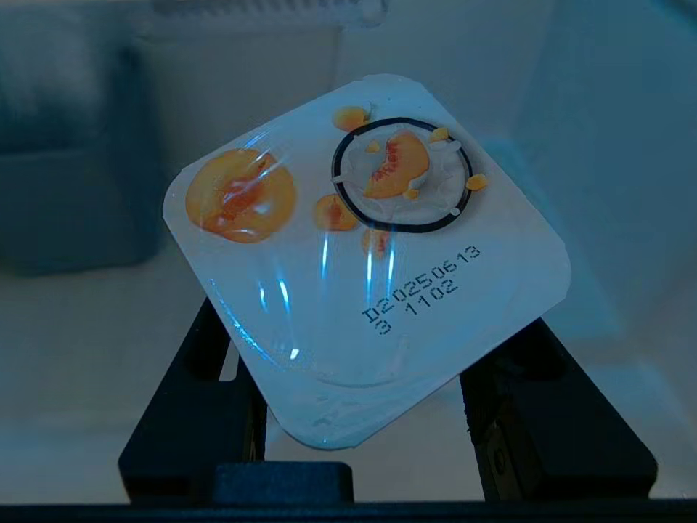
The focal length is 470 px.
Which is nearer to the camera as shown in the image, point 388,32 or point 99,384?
point 99,384

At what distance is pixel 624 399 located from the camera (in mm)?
195

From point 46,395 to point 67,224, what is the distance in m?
0.08

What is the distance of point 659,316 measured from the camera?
183 mm

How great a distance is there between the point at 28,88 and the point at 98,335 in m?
0.11

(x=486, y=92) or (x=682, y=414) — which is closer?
(x=682, y=414)

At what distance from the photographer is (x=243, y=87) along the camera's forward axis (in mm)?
258

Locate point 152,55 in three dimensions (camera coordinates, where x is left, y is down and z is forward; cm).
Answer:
(9.8, -10.3, 23.0)

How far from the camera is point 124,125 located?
207 mm

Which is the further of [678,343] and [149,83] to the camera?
[149,83]

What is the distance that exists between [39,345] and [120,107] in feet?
0.38

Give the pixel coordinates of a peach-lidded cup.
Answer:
[361, 254]

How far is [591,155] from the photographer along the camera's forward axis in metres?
0.21

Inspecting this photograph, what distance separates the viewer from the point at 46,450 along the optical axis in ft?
0.58

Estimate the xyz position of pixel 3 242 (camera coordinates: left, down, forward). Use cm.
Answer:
(16.7, -0.9, 21.6)

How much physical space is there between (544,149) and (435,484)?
169mm

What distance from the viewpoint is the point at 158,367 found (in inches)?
7.87

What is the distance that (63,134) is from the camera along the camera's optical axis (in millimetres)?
208
